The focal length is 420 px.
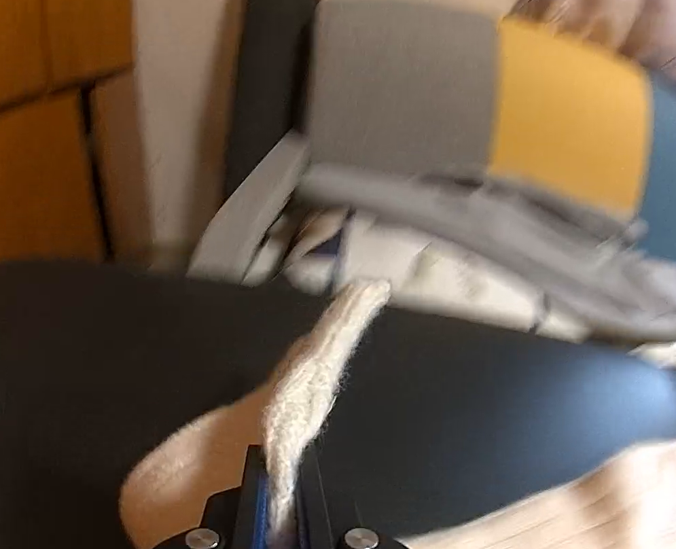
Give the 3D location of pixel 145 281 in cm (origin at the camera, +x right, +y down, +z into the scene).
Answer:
(-18.0, 0.3, 36.4)

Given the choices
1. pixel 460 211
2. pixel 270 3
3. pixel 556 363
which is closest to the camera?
pixel 556 363

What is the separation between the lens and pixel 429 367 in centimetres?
30.4

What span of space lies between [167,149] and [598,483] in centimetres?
127.1

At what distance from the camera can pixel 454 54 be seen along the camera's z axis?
73.6 centimetres

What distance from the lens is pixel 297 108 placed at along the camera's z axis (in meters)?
0.853

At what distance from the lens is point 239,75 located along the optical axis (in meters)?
0.862

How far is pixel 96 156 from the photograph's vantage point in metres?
0.815

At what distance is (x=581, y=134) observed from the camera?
0.740 meters

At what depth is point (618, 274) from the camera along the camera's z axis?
650 millimetres

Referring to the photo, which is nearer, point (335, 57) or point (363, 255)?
point (363, 255)

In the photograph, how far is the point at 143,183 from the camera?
3.825 ft

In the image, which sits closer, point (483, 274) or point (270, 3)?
point (483, 274)

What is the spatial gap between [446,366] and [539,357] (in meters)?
0.096

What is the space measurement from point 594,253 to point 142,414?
2.490ft

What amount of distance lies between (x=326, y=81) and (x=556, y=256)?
1.765 feet

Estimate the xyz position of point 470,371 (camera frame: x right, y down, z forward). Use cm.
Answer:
(10.3, 7.1, 30.5)

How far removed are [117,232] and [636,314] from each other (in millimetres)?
1151

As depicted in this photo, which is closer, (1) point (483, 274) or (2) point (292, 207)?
(1) point (483, 274)

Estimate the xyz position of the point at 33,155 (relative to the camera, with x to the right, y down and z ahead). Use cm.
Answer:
(-57.4, -26.2, 63.7)

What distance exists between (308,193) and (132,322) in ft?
1.471

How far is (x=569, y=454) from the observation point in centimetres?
24.6

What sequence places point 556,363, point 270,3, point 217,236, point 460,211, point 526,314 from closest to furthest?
point 556,363 → point 217,236 → point 526,314 → point 460,211 → point 270,3
